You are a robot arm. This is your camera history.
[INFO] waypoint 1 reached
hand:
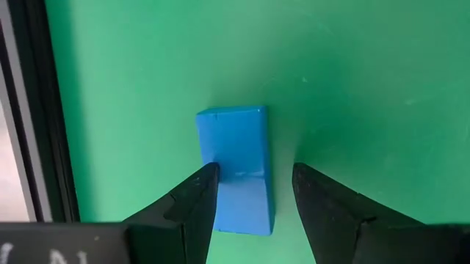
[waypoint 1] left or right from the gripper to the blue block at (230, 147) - Left.
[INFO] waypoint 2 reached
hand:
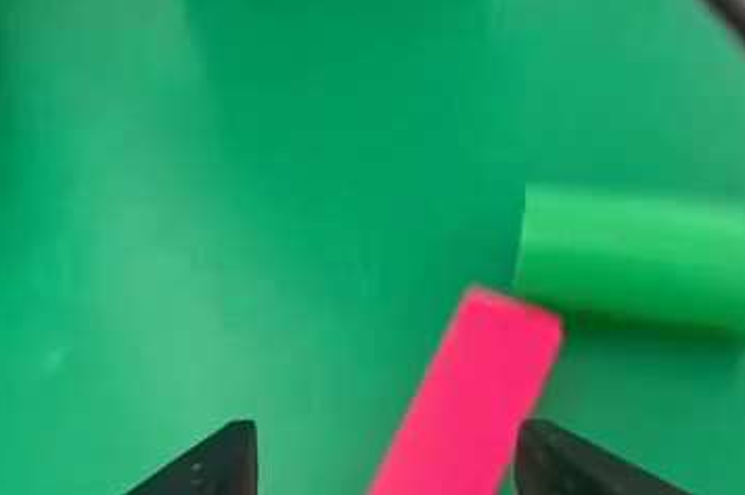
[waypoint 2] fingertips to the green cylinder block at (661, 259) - 8.1 cm.
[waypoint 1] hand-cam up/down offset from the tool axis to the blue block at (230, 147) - 1.5 cm up.
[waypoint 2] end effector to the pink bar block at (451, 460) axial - 3.4 cm.
